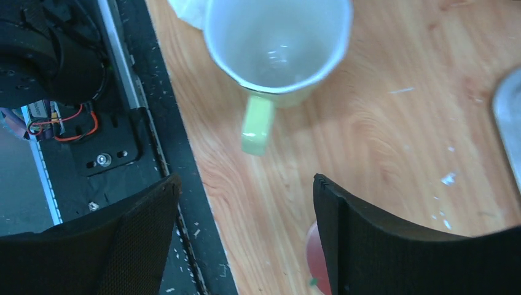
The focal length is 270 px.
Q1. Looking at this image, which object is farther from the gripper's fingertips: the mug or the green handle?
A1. The mug.

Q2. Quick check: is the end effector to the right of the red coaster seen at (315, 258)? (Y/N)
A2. N.

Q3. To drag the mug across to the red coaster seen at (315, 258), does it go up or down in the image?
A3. Down.

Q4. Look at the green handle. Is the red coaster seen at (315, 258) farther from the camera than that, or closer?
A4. Farther.

